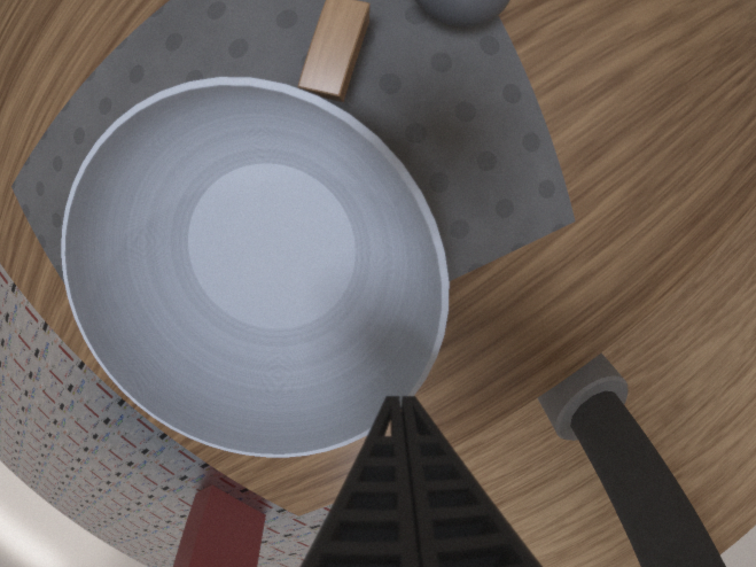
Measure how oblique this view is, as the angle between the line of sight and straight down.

25°

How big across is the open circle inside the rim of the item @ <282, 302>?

20 cm

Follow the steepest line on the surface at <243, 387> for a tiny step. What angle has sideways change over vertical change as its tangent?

27°

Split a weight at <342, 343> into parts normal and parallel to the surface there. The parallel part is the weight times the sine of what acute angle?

50°

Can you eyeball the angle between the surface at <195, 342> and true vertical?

37°

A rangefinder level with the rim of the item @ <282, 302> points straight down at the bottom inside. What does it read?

8 cm

